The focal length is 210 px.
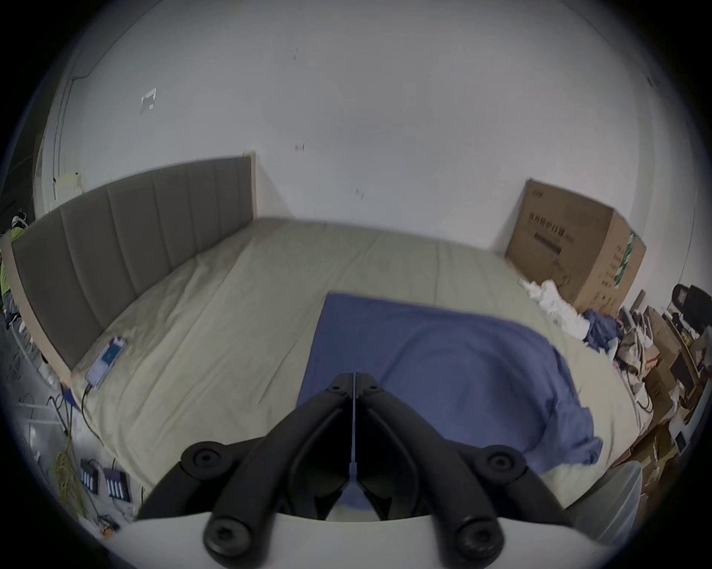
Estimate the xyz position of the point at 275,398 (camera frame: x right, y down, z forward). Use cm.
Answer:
(-12.7, 17.8, 28.5)

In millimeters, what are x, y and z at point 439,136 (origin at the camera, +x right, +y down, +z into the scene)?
(412, -729, 813)

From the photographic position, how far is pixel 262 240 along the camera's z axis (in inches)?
31.43

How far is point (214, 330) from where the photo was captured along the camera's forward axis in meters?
0.376

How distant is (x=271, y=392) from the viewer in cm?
29.3

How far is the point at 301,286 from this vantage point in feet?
1.810

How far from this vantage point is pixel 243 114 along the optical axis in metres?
0.792

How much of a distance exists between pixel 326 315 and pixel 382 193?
0.790 m

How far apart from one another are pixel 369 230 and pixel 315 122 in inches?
24.93

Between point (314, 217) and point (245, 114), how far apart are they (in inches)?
29.23

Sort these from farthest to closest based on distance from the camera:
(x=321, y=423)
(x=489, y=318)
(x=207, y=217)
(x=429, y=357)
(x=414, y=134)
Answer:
(x=414, y=134), (x=207, y=217), (x=489, y=318), (x=429, y=357), (x=321, y=423)

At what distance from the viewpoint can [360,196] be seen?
103.0 centimetres

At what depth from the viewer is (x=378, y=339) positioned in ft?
1.389

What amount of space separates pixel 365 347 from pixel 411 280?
320 mm

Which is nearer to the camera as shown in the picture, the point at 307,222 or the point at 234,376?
the point at 234,376

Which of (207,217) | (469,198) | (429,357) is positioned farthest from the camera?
(469,198)

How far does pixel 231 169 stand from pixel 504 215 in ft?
4.747

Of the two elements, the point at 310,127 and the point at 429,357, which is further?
the point at 310,127

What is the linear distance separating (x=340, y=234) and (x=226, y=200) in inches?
21.79

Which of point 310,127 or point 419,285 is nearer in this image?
point 419,285

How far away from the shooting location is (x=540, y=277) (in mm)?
761

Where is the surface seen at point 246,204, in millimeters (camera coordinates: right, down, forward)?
(-571, -422, 949)

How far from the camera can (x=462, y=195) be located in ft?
3.139
